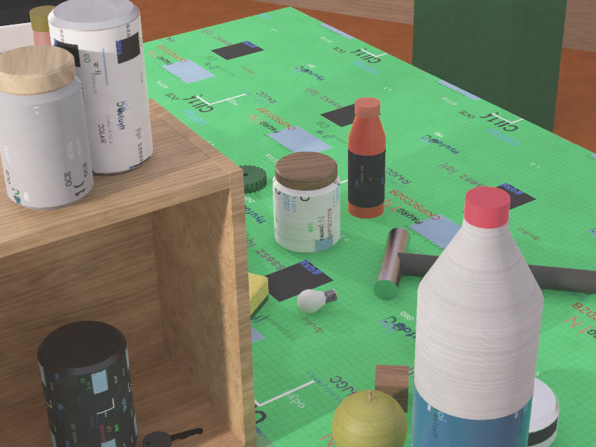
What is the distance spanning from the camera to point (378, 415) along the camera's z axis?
940 mm

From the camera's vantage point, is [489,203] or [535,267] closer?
[489,203]

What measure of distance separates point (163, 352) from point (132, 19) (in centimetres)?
40.5

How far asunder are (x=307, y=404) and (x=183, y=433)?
0.408 ft

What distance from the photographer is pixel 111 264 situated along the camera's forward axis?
3.333 ft

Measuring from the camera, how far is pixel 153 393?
104.2cm

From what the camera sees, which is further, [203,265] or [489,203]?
[203,265]

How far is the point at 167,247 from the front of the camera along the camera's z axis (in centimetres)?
100.2

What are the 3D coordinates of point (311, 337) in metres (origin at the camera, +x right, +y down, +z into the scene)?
(0.014, 0.116, 1.134)

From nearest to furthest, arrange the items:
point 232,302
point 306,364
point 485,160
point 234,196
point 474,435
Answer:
point 474,435 < point 234,196 < point 232,302 < point 306,364 < point 485,160

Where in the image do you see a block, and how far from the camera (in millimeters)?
[393,382], 1019 millimeters

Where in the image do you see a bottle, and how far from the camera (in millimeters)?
[366,161], 1299 millimeters

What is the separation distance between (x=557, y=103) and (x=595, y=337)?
2.406 meters

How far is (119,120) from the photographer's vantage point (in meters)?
0.818

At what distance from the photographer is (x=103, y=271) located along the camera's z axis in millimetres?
1014

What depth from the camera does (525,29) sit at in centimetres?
300.2

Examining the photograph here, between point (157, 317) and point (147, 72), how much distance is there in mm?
754

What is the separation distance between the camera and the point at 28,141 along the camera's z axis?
76.3 cm

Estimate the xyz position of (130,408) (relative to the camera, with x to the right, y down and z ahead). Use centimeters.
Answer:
(-14.4, 15.9, 95.1)
